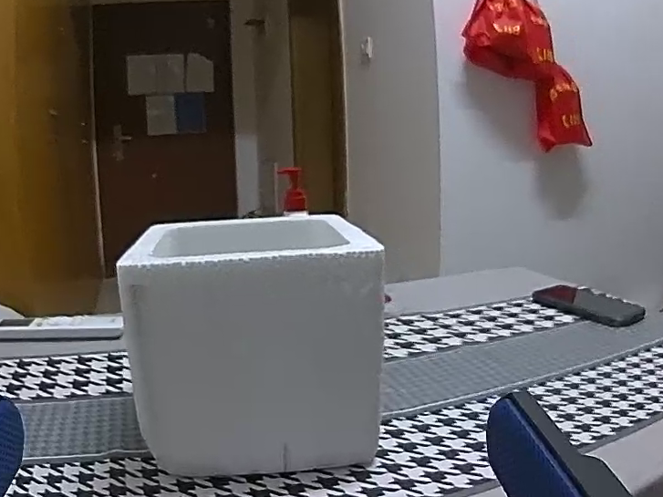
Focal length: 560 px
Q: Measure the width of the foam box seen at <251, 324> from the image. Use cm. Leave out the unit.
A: 16.8
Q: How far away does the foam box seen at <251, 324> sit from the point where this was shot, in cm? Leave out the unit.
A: 35.8
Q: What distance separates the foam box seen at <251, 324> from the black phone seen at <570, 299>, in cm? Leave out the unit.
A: 54.8
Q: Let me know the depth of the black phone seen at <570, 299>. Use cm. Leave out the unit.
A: 68.5
